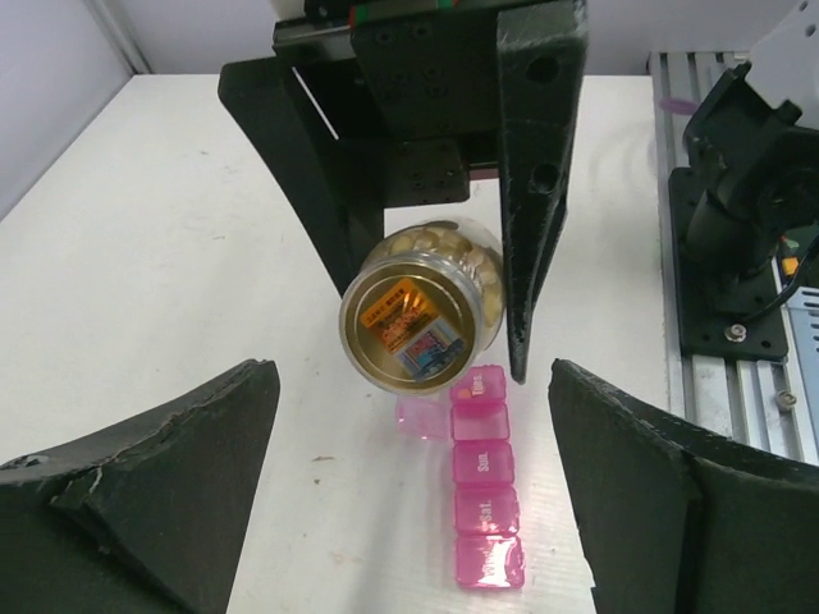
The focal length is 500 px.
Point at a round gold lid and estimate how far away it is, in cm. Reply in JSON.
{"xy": [407, 322], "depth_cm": 13.8}
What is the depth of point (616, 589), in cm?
10.0
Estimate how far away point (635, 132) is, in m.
0.505
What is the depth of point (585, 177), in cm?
47.9
